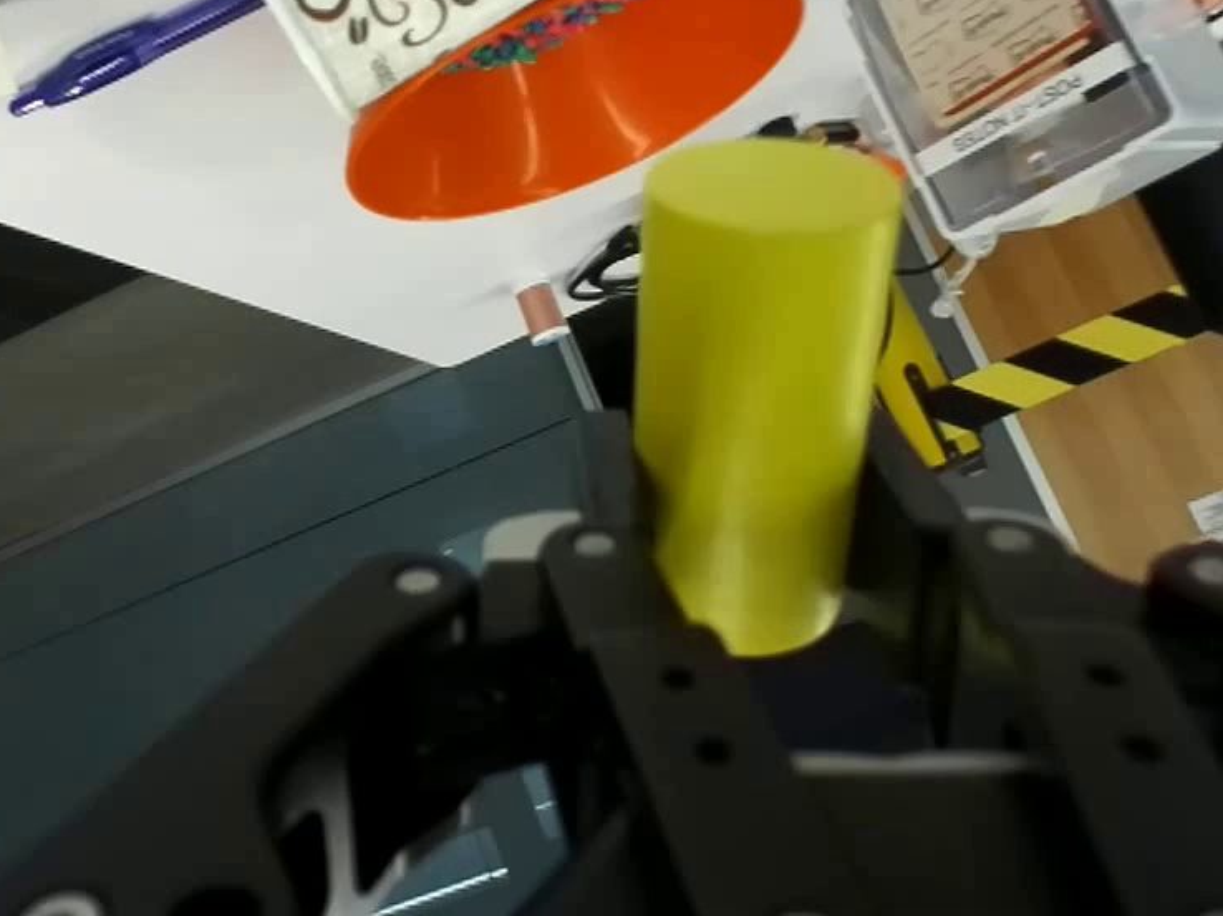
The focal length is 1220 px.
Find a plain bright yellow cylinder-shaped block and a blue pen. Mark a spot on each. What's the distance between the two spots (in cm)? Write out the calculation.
Plain bright yellow cylinder-shaped block: pixel (771, 214), depth ≈ 13.2 cm
Blue pen: pixel (146, 40), depth ≈ 40.0 cm
Offset across the image ≈ 17.1 cm
Depth offset = 40.0 - 13.2 = 26.8 cm
Straight-line distance = √(offset across the image² + depth offset²) = √(17.1² + 26.8²) = 31.8 cm
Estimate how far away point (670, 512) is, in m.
0.149
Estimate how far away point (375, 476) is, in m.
3.598
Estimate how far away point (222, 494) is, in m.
3.632
